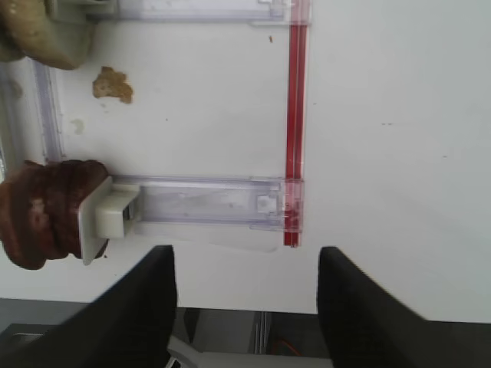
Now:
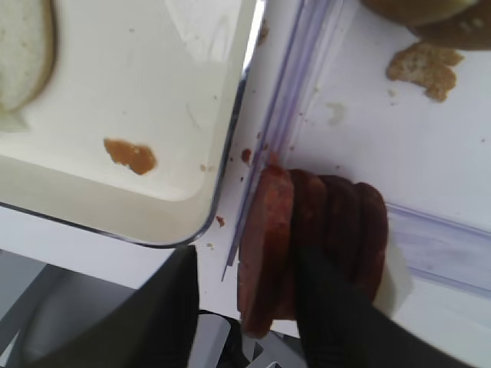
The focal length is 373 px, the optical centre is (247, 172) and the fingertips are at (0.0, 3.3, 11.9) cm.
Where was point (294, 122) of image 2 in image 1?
[58, 138]
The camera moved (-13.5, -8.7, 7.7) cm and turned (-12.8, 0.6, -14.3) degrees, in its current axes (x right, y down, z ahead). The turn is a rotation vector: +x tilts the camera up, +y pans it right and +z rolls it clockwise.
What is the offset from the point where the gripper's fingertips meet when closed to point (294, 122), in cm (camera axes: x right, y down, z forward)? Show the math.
Match in image 1: (58, 138)
Lens distortion: small
Without the rotation = (58, 138) rotated by (12.8, -0.6, 14.3) degrees = (67, 1)
Disparity in x = 67 - 294 = -227 px
Pixels from centre = 67 - 247 = -180 px
Depth = (focal length * move right - pixels from centre * move ahead) / disparity = (373 * (-13.5) - (-180) * 7.7) / (-227) = (-5035.5 - (-1386)) / (-227) = -3649.5 / (-227) = 16.1 cm
Right of the camera = (x - centre x) * depth / focal length = (294 - 247) * 16.1 / 373 = 2.0 cm
Down from the camera = (y - centre y) * depth / focal length = (122 - 172) * 16.1 / 373 = -2.2 cm
From the fingertips = (right, down, depth) - fingertips = (2.0, -2.2, 16.1) - (0.0, 3.3, 11.9) = (2.0, -5.5, 4.2) cm
If I closed now, would that point be between the fingertips? no
